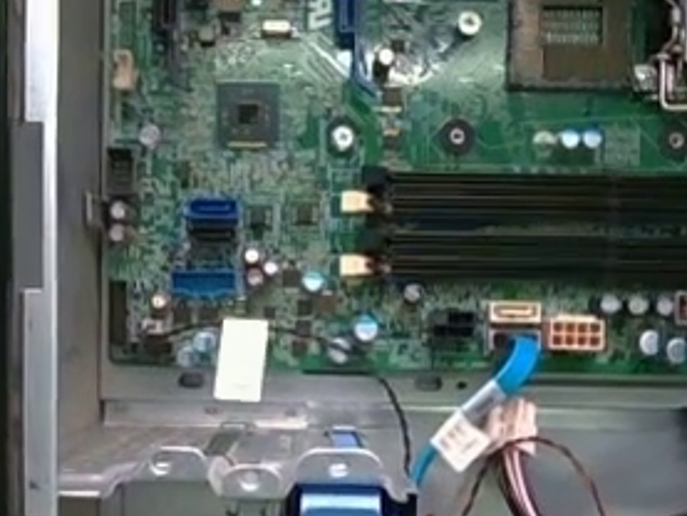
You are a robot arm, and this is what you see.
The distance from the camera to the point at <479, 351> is 338 mm.
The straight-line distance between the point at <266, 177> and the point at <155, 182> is 38 mm.
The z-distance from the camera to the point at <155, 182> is 338 mm.
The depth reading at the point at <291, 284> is 336 mm.
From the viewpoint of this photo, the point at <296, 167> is 340 mm away.
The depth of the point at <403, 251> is 335 mm.
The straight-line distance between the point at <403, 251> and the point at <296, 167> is 47 mm.
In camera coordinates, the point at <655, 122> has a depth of 346 mm.
